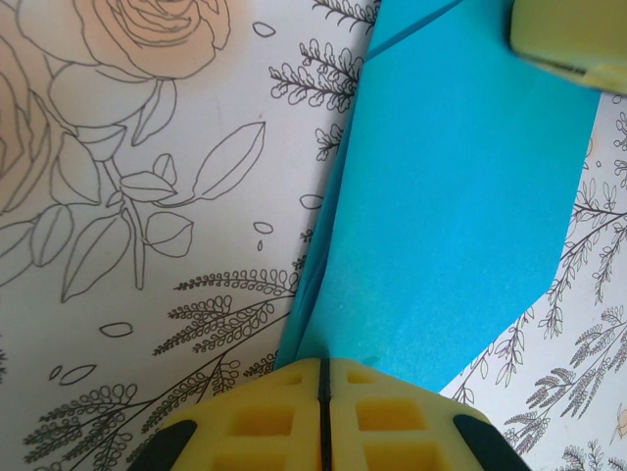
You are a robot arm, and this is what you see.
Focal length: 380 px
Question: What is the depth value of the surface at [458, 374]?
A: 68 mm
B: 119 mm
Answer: B

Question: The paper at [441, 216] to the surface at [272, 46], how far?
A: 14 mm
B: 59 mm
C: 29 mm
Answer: B

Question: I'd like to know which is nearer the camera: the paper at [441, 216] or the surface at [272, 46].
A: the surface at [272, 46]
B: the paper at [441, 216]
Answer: A

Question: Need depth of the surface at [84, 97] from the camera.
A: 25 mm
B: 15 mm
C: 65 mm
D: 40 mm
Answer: C

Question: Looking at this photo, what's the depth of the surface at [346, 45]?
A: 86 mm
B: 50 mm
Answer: A

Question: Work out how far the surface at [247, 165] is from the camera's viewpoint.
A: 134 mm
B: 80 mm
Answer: B

